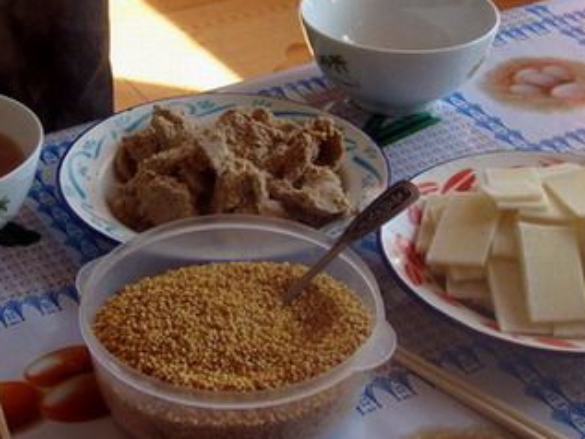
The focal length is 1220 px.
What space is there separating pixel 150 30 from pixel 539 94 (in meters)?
1.31

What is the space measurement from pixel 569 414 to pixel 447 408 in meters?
0.07

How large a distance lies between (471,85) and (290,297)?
0.39m

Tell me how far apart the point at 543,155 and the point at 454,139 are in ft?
0.30

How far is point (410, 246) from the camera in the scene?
2.62 feet

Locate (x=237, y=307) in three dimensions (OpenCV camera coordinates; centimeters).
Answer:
(-3, 5, 69)

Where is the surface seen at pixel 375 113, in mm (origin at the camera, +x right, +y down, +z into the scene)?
(66, -85, 973)

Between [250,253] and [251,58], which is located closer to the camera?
[250,253]

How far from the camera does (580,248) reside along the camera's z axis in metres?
0.75

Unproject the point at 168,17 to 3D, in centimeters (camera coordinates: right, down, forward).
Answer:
(-23, -38, 227)

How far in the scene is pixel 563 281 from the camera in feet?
2.40

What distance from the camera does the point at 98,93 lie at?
1503 millimetres

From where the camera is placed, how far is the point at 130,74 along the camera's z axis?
2.07m

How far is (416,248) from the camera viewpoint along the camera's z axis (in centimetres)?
80

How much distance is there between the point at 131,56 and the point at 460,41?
3.91 feet

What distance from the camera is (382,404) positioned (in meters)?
0.70

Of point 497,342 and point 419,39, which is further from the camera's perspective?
point 419,39

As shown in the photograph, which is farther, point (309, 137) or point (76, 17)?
point (76, 17)

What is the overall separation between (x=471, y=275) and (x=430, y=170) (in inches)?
5.1

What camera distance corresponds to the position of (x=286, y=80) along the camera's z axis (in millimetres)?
1039

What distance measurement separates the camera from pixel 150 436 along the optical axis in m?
0.65

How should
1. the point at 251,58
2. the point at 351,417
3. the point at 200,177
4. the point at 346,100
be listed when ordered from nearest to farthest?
the point at 351,417 → the point at 200,177 → the point at 346,100 → the point at 251,58

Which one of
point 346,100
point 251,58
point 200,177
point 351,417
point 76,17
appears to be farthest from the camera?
point 251,58
